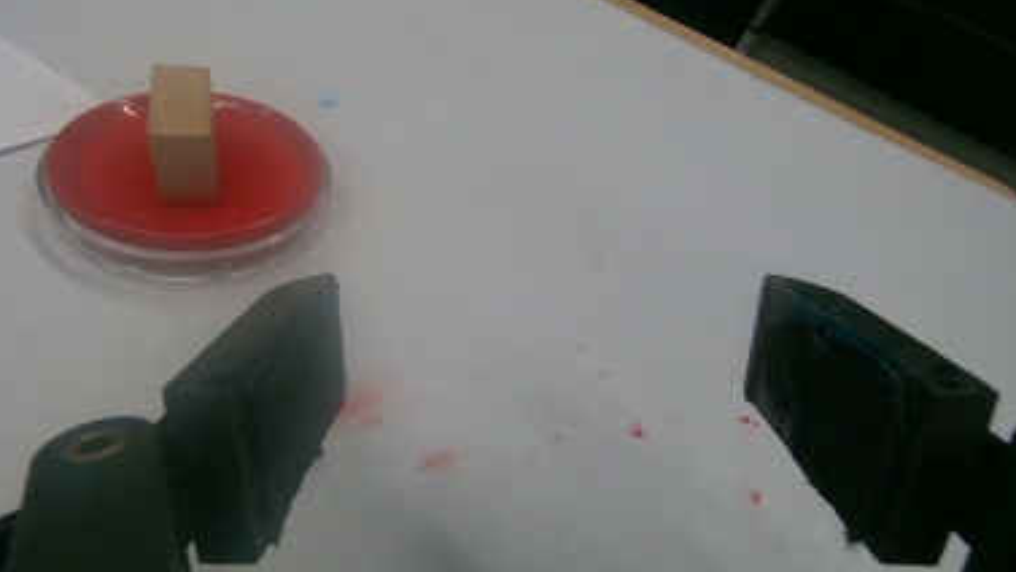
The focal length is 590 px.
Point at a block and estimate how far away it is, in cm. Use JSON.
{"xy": [181, 130], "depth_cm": 15.2}
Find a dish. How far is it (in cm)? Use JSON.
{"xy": [270, 176], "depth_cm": 18.3}
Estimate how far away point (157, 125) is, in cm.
15.1
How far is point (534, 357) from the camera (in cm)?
18.0
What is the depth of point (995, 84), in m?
1.373
